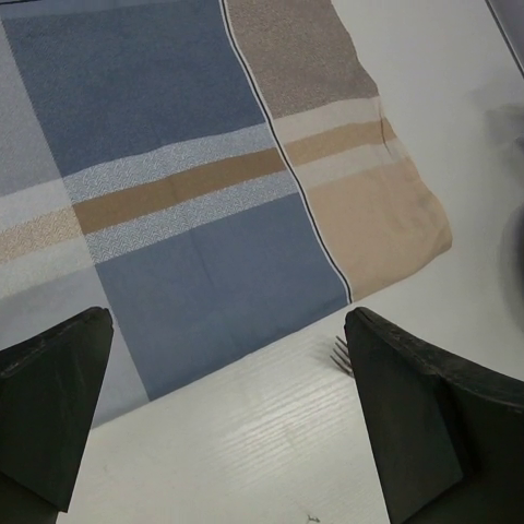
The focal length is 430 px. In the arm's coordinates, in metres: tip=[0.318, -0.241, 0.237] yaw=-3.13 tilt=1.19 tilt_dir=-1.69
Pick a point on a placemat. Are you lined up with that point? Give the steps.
Placemat: at (167, 186)
Spot straight below the gripper: (156, 358)
Offset right in the image ≈ 0.002 m
Offset up in the image ≈ 0.150 m
Image right, in the arm's axes = (cos(yaw), sin(yaw)) = (cos(-3.13), sin(-3.13)) = (-1.000, -0.012)
Image up, in the arm's axes = (-sin(yaw), cos(yaw)) = (0.012, -1.000)
Move = offset right * image right + offset up * image up = 0.002 * (-1.000, -0.012) + 0.150 * (0.012, -1.000) = (0.000, -0.150) m
New position = tip + move = (0.318, -0.241) + (0.000, -0.150) = (0.318, -0.391) m
Length of the move = sqrt(0.000^2 + (-0.150)^2) = 0.150 m
Lined up (within 0.02 m)? 0.150 >= 0.02, so no
